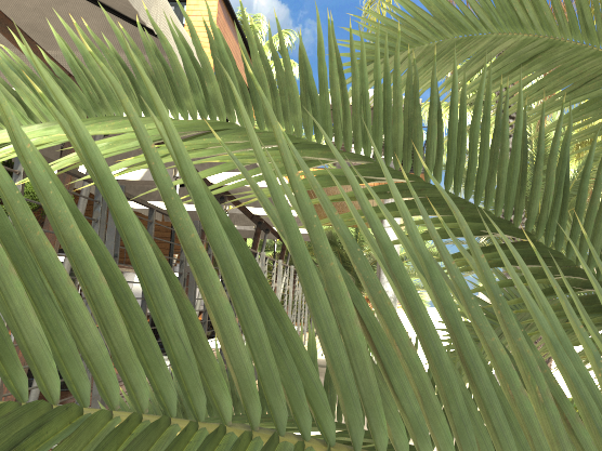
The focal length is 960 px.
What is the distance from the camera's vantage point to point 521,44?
2.47 metres

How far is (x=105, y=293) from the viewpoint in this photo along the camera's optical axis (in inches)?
24.2

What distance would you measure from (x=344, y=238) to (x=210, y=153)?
0.75 m

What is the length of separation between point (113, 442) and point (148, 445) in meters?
0.02

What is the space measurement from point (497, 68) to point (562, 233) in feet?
3.49

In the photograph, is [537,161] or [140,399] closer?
[140,399]

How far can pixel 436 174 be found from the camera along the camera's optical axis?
5.12ft

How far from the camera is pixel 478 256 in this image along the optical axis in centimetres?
80

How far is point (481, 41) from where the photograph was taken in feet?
8.49

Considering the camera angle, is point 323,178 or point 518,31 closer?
point 323,178

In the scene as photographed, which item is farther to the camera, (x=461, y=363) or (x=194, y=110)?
(x=194, y=110)

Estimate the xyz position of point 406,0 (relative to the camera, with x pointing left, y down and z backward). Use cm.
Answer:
(-31, -66, -279)

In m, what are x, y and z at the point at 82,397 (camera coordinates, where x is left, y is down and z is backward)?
(0.13, 0.10, -0.58)

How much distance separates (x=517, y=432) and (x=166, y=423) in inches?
10.4

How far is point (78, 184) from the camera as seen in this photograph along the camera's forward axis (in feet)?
35.8

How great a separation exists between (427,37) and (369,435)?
1.35 meters

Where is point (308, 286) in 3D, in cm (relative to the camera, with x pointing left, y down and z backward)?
(0, 4, -68)

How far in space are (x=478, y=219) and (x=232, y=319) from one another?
835 mm

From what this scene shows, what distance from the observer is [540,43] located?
95.3 inches

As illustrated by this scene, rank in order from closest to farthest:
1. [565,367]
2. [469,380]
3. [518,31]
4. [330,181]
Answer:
1. [469,380]
2. [565,367]
3. [330,181]
4. [518,31]

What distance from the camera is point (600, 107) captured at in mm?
2163

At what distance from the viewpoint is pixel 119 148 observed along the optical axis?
1547 millimetres

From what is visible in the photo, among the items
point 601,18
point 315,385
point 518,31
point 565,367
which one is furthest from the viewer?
point 518,31
